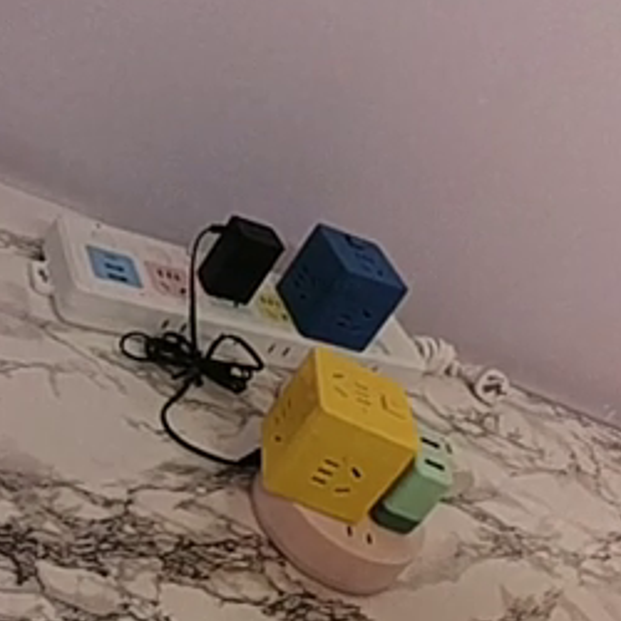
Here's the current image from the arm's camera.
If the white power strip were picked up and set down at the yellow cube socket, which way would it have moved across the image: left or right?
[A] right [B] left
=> [A]
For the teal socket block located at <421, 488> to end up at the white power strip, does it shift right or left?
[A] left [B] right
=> [A]
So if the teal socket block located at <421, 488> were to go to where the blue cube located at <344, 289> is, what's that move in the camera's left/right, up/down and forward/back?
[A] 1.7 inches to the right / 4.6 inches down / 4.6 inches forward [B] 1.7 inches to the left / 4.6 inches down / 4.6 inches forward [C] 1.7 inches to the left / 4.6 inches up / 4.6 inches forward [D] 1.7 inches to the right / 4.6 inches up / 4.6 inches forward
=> [C]
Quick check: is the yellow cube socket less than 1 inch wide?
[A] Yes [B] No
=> [B]
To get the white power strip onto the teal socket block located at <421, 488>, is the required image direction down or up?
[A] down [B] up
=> [A]
